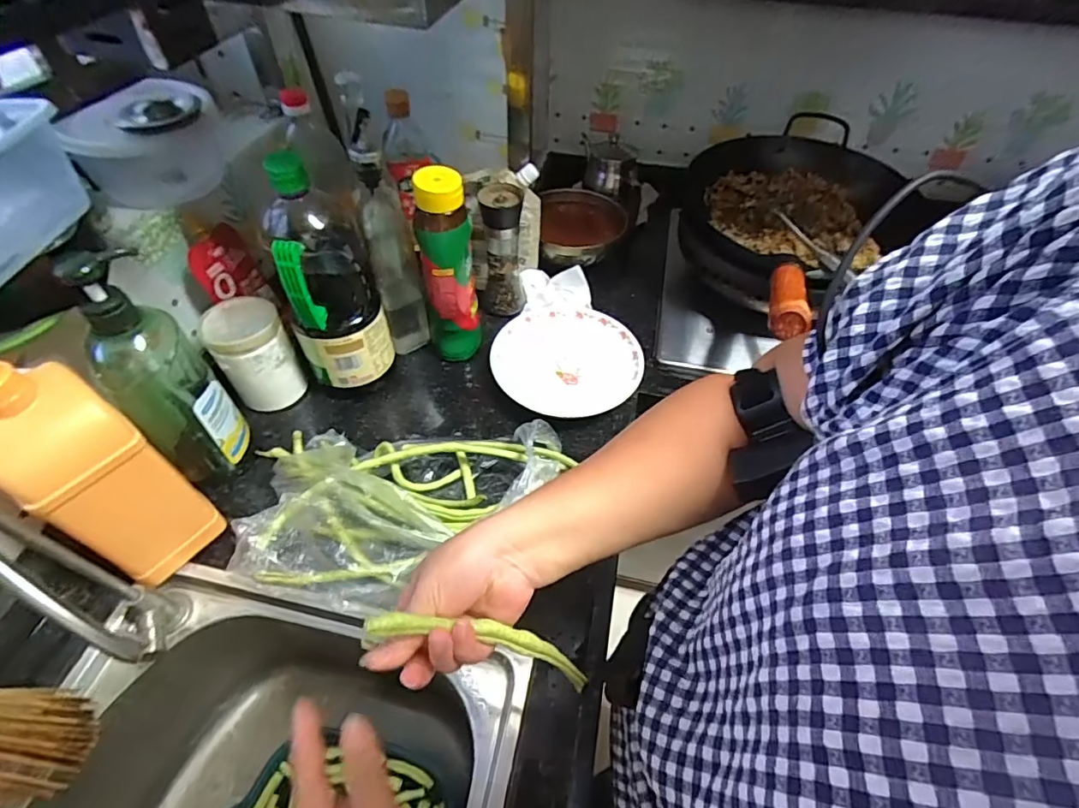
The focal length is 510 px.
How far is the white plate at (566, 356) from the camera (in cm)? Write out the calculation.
Edge pixels: (489, 363), (644, 363)
Real size ≈ 21.3 cm
Apparent size = 644 - 489 = 155 px
Distance = focal length · real size / apparent size = 510 · 21.3 / 155 = 70.1 cm
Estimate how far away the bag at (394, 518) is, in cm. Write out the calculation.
Edge pixels: (272, 478), (574, 464)
Real size ≈ 31.9 cm
Apparent size = √((574 - 272)² + (478 - 464)²) = 302 px
Distance = focal length · real size / apparent size = 510 · 31.9 / 302 = 53.9 cm
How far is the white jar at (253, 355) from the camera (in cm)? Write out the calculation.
Edge pixels: (227, 300), (278, 411)
Real size ≈ 15.1 cm
Apparent size = √((278 - 227)² + (411 - 300)²) = 122 px
Distance = focal length · real size / apparent size = 510 · 15.1 / 122 = 63.1 cm
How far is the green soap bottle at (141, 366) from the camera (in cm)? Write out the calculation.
Edge pixels: (69, 253), (218, 475)
Real size ≈ 26.1 cm
Apparent size = √((218 - 69)² + (475 - 253)²) = 267 px
Distance = focal length · real size / apparent size = 510 · 26.1 / 267 = 49.9 cm
